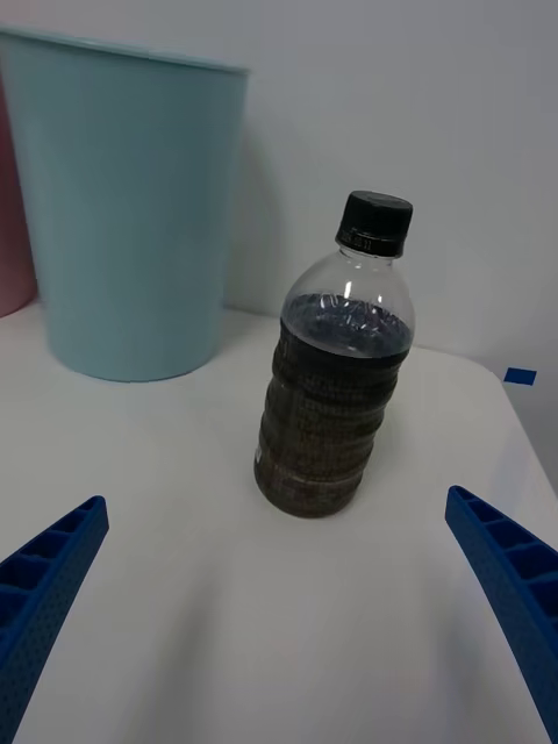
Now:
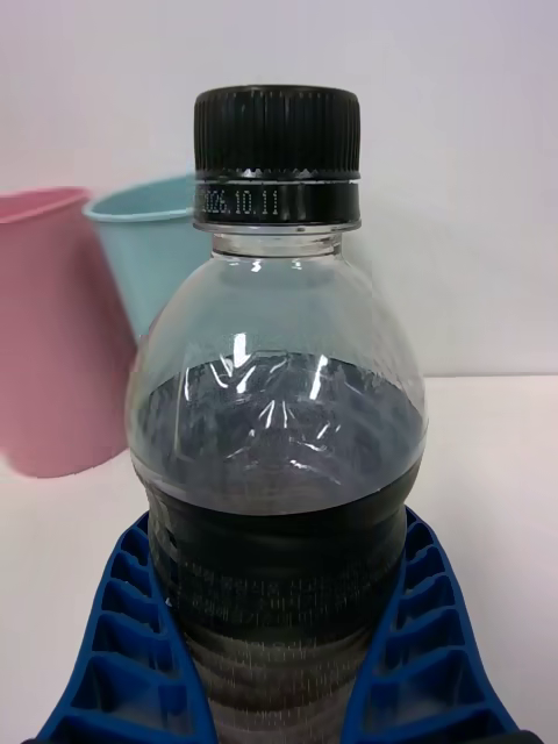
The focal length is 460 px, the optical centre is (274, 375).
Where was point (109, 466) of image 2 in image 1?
out of view
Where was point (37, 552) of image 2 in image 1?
out of view
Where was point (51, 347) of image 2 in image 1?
out of view
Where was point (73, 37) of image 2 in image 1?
out of view
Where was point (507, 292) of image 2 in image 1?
hidden
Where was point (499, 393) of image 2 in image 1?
hidden
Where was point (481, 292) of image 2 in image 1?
hidden
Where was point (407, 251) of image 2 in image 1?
[313, 193]
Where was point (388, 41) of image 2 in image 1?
out of view
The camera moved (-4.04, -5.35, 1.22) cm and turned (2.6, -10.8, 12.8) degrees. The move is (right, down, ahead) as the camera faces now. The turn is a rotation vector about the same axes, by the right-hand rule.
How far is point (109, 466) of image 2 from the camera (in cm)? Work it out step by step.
Match in image 1: out of view, so can't triangulate
Estimated depth: about 42.3 cm
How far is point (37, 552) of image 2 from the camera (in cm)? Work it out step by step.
Match in image 1: out of view, so can't triangulate
Estimated depth: about 34.7 cm
